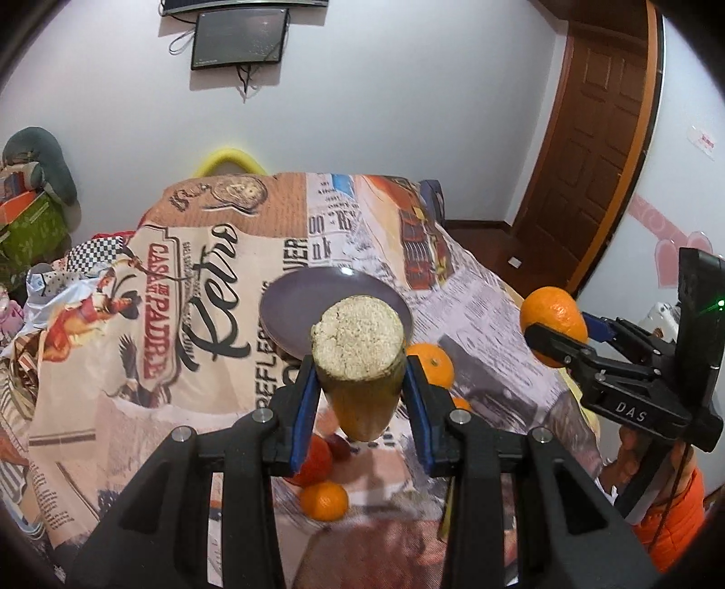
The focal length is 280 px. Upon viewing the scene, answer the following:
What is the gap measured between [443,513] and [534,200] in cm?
226.5

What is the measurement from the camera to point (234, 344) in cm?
29.2

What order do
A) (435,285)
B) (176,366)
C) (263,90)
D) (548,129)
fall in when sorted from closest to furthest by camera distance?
(176,366)
(435,285)
(263,90)
(548,129)

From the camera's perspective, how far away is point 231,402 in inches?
9.54

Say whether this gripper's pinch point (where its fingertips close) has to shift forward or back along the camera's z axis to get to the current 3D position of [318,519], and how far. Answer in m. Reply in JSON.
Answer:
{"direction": "forward", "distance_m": 0.028}

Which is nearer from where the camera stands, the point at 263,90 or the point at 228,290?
the point at 228,290

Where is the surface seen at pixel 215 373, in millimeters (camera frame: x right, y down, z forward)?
(-160, 88, 261)

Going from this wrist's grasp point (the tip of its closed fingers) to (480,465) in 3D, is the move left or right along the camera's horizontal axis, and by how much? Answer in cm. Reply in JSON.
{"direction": "right", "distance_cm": 2.8}

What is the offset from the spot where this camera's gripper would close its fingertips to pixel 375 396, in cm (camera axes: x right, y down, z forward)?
(0.5, 0.3, -3.5)

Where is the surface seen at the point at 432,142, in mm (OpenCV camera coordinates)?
(413, -884, 1444)

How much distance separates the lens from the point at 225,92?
0.879 metres

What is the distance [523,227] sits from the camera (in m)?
1.969

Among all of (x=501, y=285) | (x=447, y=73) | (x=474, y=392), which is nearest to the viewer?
(x=474, y=392)

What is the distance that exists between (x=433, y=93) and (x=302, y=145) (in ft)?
2.562

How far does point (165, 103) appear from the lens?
0.773 metres

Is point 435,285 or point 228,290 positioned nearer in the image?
point 228,290

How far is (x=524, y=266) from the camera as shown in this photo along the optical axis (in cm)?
177.1

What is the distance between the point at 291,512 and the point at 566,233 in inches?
86.18

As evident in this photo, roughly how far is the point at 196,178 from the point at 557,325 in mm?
709

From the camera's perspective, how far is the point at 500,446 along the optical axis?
0.061 m

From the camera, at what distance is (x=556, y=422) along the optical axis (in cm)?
26.8

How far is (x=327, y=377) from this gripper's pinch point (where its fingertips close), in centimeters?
4.3

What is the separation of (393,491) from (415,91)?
1610mm

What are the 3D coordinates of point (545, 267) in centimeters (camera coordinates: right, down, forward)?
(141.4, -18.9, 182.1)

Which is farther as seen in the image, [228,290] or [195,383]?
[228,290]

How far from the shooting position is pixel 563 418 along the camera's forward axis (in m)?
0.273

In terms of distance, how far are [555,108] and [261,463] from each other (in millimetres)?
2401
